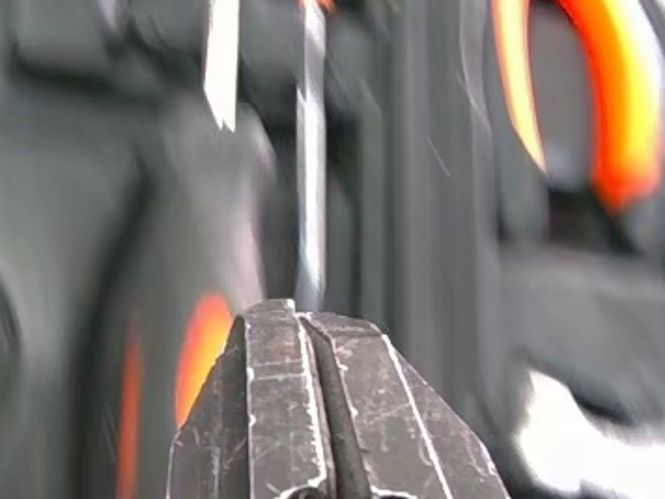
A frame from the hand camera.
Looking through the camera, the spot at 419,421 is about 7.4 cm away.
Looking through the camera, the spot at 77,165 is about 14.8 cm away.
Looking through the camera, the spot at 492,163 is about 17.9 cm away.
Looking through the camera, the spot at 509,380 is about 15.9 cm away.
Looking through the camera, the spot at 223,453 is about 6.9 cm away.
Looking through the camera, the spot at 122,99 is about 15.9 cm away.
